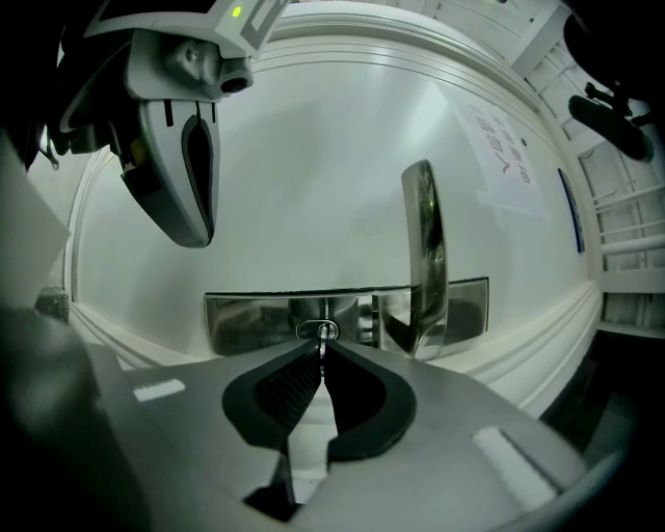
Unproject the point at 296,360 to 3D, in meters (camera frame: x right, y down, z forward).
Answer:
(-0.019, 0.055, 0.079)

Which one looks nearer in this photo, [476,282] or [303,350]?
[303,350]

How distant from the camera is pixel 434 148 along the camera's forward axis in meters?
0.160

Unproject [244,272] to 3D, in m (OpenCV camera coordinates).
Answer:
(-0.090, 0.011, 0.153)

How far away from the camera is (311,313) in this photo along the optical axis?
0.139 metres

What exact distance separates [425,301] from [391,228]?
9.1 centimetres

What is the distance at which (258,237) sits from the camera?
6.12 inches

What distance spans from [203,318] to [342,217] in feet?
0.641

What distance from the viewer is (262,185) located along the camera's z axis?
0.160m

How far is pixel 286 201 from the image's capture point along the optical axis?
158mm

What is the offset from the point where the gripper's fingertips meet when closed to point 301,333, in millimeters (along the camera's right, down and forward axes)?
(-19, 12, 29)

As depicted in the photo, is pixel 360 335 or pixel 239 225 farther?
pixel 239 225

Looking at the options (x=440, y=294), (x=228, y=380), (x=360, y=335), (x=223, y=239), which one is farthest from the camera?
(x=223, y=239)

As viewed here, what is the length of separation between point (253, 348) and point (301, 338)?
55 mm

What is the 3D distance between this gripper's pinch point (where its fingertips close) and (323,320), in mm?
29

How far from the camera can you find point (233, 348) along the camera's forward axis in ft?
0.454

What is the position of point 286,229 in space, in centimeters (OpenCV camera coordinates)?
(-4.6, -3.5, 15.6)

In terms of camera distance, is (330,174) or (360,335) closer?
(360,335)

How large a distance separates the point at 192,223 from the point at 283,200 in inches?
3.81

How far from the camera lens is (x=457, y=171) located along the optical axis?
0.157 meters

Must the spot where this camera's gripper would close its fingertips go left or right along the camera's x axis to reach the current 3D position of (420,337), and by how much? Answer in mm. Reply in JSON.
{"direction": "right", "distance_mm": 63}

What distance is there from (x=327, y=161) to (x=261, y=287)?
157mm

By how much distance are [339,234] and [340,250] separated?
0.017 m

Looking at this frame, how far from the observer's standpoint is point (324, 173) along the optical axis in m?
0.160

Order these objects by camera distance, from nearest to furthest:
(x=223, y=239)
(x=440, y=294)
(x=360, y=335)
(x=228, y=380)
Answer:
(x=228, y=380), (x=440, y=294), (x=360, y=335), (x=223, y=239)

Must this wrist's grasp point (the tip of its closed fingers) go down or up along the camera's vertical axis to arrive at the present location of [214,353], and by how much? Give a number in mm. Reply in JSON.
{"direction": "down", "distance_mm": 51}

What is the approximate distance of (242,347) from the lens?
0.452ft
